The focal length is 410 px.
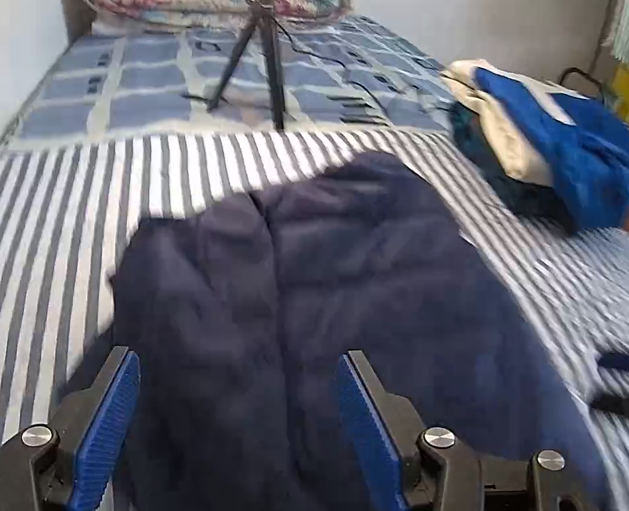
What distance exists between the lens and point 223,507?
0.184 m

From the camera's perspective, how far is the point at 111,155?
433 mm

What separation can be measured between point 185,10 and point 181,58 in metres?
0.245

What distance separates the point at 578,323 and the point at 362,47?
89.7cm

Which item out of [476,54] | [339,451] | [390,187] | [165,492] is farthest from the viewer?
[476,54]

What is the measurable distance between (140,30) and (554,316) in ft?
3.425

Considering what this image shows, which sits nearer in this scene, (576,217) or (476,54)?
(576,217)

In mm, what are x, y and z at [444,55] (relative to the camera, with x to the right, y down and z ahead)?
(642, -907, 1668)

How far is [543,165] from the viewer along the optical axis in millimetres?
434

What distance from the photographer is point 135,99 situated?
0.582 metres

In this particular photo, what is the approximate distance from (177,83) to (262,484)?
2.144ft

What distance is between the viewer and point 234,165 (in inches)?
17.95

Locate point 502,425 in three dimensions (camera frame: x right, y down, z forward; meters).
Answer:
(0.134, 0.113, 0.241)

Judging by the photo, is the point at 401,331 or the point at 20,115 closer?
the point at 401,331

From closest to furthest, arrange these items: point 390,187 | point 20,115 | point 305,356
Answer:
point 305,356, point 390,187, point 20,115

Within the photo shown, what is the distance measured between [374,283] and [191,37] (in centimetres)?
84.1

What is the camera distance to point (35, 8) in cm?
55.8

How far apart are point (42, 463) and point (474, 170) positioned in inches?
23.69

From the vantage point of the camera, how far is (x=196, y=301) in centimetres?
26.4

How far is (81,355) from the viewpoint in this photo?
250mm

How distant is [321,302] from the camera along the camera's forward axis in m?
0.296

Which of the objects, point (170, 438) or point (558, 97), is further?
point (558, 97)

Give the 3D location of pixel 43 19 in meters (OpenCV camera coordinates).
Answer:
(-0.540, -0.509, 0.608)
